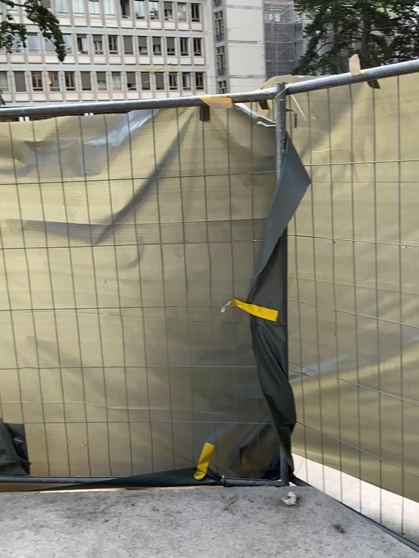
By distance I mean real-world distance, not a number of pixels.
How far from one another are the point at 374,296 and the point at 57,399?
168 centimetres

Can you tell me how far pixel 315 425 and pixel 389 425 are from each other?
43 cm

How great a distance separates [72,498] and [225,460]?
2.45 feet

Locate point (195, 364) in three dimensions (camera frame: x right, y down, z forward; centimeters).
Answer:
(-7, 41, 301)

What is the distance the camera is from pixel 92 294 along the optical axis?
119 inches

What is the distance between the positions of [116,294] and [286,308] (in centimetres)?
81

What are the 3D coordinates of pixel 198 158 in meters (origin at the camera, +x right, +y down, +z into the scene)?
(-0.05, -0.51, 2.67)

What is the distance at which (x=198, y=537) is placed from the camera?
2.44 metres

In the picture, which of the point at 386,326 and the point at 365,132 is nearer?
the point at 365,132

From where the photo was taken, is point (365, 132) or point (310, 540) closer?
point (310, 540)

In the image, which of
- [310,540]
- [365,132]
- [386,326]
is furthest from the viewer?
[386,326]

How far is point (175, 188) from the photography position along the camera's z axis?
8.93 feet

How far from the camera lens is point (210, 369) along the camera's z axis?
2992 millimetres

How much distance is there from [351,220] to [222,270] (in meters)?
0.63

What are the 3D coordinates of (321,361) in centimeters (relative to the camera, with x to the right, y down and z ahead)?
(56, 41, 312)

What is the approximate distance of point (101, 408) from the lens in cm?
318

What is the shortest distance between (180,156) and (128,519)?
1.56 m

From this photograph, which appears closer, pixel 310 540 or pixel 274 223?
pixel 310 540

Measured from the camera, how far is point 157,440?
3136mm

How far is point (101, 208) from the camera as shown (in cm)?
282

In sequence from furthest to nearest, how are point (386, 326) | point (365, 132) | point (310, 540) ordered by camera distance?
point (386, 326)
point (365, 132)
point (310, 540)

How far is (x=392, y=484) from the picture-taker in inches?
117

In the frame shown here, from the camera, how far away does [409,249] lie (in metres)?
2.64
